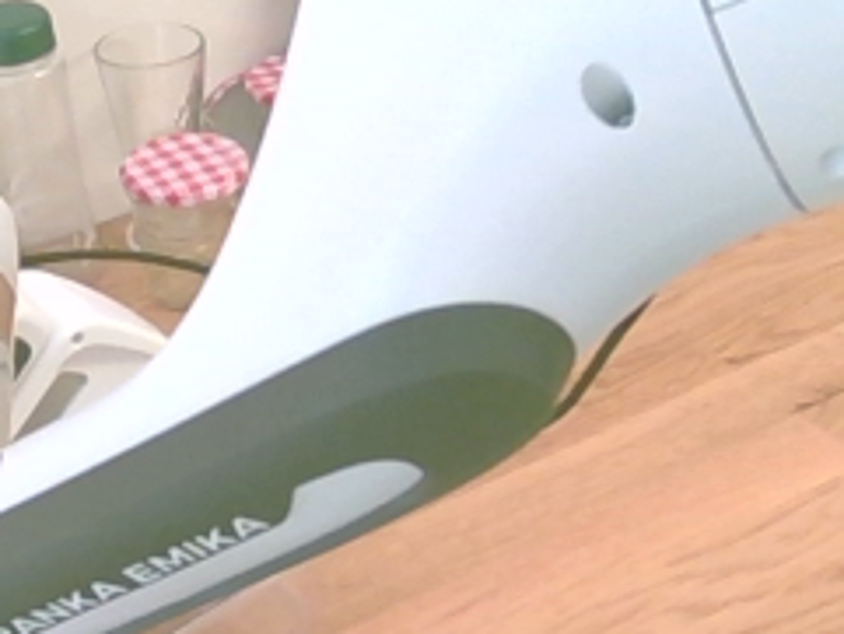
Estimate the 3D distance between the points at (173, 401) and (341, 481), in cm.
3.7
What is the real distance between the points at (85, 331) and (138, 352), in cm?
3.5
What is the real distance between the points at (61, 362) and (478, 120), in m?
0.31
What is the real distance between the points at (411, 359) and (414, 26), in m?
0.06
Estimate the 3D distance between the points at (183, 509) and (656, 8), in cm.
12.7
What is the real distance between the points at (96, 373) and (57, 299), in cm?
3.8
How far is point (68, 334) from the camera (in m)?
0.52
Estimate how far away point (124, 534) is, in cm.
28.2
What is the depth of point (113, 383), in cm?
55.5
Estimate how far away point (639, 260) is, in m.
0.26
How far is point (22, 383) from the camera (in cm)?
51.1
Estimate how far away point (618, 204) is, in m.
0.25
